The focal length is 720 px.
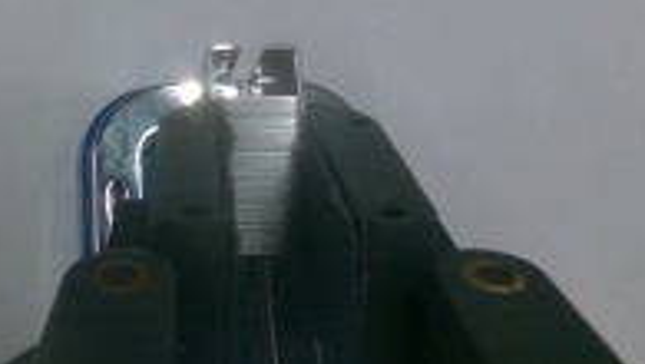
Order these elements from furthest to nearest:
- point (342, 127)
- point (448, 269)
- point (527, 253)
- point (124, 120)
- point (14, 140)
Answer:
point (527, 253)
point (14, 140)
point (124, 120)
point (342, 127)
point (448, 269)

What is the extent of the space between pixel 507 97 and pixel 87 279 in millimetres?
124

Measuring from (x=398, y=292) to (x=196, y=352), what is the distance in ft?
0.070

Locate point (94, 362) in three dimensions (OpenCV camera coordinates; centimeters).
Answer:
(-1.8, 1.5, 5.7)

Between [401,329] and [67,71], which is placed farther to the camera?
[67,71]

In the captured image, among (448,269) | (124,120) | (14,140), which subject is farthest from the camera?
(14,140)

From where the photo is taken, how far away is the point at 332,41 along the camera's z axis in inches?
6.41

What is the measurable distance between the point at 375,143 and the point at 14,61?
0.298ft

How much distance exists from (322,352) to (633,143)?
11.0cm

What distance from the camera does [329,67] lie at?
0.161 metres

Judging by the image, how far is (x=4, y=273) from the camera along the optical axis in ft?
0.433

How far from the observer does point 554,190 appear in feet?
0.544

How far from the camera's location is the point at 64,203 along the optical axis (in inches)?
5.44

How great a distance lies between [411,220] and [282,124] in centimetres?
2.6

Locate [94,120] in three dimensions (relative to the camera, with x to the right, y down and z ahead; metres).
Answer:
(-0.045, -0.012, 0.136)

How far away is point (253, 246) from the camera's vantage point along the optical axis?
95mm

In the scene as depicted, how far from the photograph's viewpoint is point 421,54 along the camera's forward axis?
167mm

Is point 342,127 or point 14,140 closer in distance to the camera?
point 342,127

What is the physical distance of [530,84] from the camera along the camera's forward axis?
172mm

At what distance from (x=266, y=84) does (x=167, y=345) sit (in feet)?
0.140

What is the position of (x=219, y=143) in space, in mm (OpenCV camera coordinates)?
(-13, -5, 88)

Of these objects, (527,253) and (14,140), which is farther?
(527,253)

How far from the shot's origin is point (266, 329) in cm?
9.3
